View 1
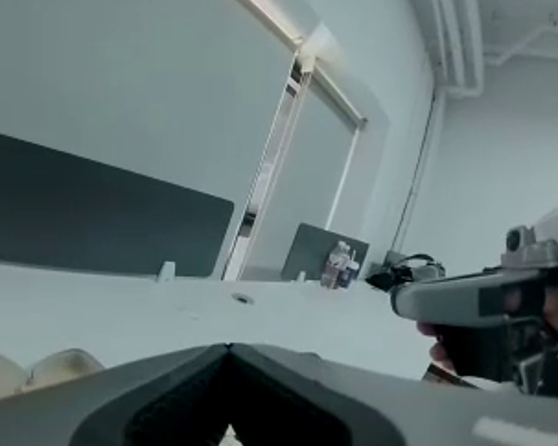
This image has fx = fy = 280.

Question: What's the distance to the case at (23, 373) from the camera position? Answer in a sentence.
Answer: The case at (23, 373) sits about 210 millimeters away.

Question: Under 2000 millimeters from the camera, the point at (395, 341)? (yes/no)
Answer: yes

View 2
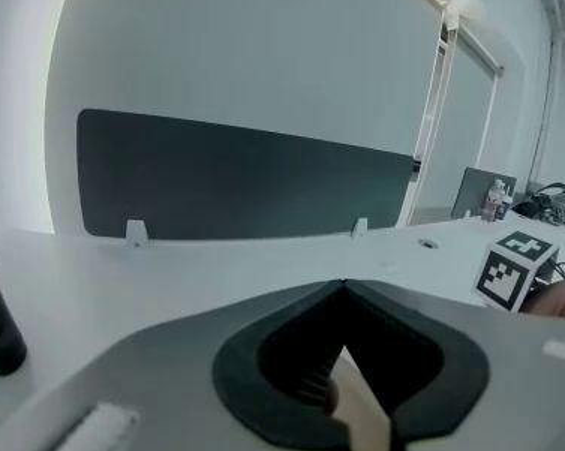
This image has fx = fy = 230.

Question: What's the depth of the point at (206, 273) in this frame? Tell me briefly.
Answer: Close to 430 millimeters.

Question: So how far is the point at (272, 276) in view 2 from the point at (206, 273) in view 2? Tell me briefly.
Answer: Just about 120 millimeters.

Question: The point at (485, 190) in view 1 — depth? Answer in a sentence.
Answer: Its depth is about 2412 millimeters.

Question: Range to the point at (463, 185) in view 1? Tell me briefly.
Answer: About 2523 millimeters.

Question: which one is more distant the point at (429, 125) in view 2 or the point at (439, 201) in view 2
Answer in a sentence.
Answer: The point at (439, 201) in view 2 is further.

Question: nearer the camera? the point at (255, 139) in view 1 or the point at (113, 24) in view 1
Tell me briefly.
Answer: The point at (113, 24) in view 1, I think.

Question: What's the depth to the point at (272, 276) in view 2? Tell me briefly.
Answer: Depth: 447 millimeters.

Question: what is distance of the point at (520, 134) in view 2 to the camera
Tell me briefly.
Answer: Maybe 918 millimeters.

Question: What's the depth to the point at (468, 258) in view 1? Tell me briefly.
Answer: Roughly 2402 millimeters.

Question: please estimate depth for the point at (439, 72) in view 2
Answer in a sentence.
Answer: Its depth is about 750 millimeters.

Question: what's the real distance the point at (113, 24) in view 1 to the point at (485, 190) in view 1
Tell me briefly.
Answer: 3038 millimeters

